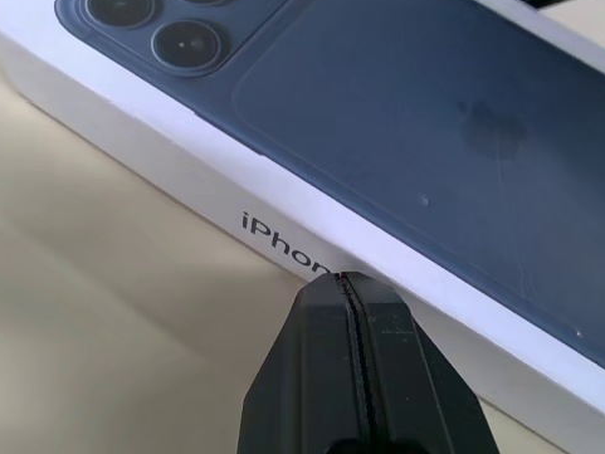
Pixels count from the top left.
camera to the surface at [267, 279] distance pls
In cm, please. 11.7 centimetres.
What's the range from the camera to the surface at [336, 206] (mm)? 94 millimetres.
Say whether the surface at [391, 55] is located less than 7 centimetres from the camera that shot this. No.
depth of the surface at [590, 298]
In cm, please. 9.4 centimetres.
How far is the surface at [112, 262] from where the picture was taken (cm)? 11.1 centimetres.
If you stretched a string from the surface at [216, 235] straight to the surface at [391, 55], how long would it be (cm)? 5.8 centimetres.
